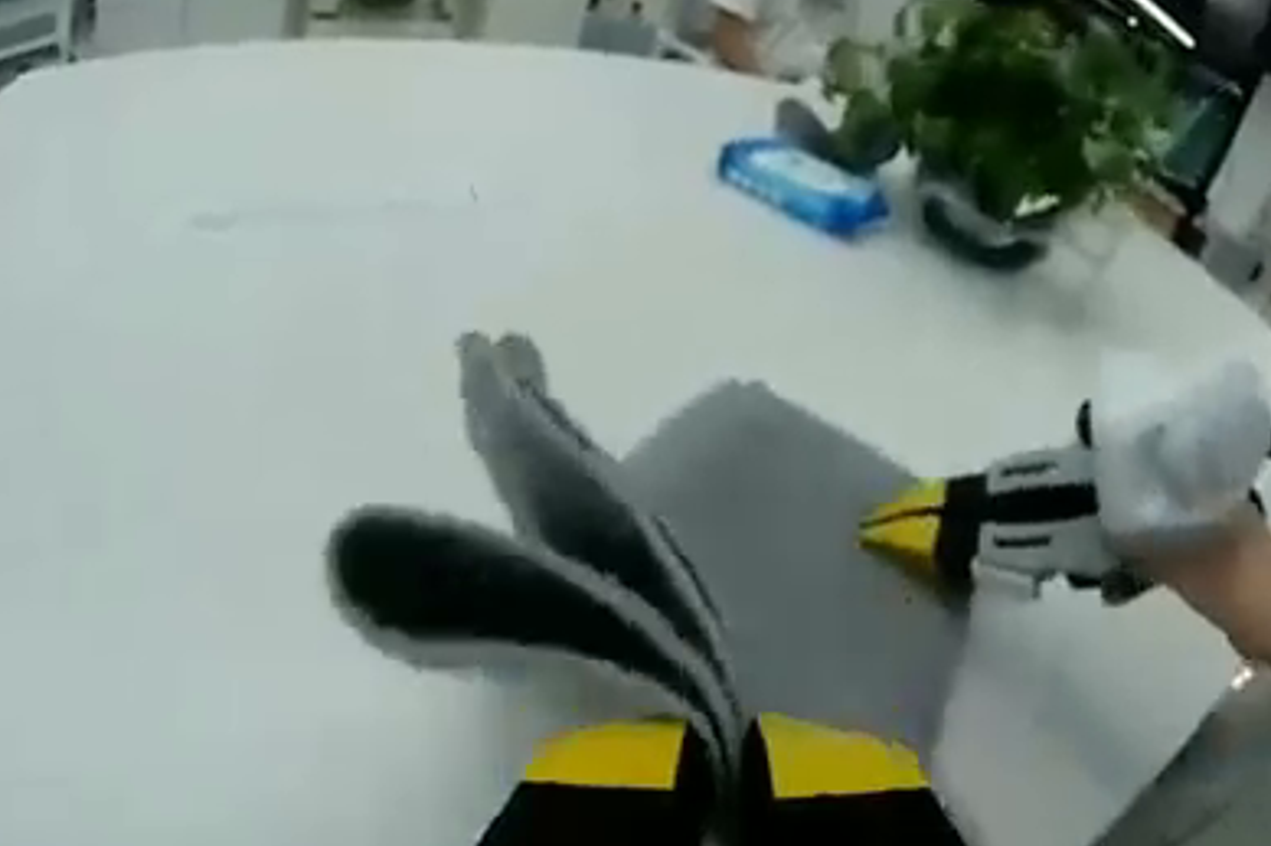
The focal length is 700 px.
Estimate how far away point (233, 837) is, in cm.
16.1
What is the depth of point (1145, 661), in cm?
34.8
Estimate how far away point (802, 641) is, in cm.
29.8
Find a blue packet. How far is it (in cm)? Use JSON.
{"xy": [825, 197], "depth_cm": 65.9}
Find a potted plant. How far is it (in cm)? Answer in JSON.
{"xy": [1027, 115], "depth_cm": 60.9}
